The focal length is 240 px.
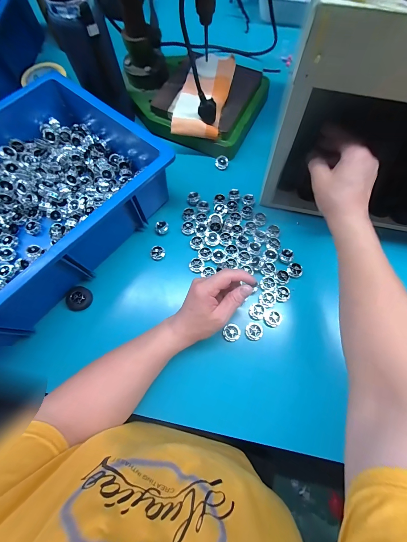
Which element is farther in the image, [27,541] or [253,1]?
[253,1]

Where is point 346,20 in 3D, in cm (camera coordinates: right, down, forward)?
(12.2, -21.3, 20.1)

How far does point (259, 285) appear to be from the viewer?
391mm

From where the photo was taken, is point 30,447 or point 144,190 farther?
point 144,190

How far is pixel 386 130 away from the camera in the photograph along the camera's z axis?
0.360 meters

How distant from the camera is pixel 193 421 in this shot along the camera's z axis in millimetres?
346

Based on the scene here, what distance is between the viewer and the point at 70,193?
1.432 feet

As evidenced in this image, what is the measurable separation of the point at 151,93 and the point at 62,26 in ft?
0.605

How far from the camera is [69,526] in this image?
17.4cm

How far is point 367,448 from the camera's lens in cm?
20.0

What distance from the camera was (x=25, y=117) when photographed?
1.552 feet

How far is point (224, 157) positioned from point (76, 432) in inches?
20.00

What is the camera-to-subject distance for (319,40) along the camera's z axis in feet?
0.705

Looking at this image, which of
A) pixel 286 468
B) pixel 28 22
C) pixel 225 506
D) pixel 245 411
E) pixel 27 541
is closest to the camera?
pixel 27 541

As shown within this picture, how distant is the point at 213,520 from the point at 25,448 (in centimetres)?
20.4

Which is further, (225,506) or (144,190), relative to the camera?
(144,190)

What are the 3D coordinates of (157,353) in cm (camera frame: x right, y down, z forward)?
(-6.0, 10.9, 31.0)

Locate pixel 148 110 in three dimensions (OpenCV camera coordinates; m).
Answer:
(-0.119, -0.346, 0.509)

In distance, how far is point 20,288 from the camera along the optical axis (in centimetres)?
30.1

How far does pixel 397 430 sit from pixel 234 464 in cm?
18.6

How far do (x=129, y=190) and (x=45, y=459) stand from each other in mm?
335

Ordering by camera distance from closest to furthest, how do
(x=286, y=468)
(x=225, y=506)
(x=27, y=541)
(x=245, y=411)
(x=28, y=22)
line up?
(x=27, y=541) → (x=225, y=506) → (x=245, y=411) → (x=286, y=468) → (x=28, y=22)

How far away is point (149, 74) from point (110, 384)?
607 mm
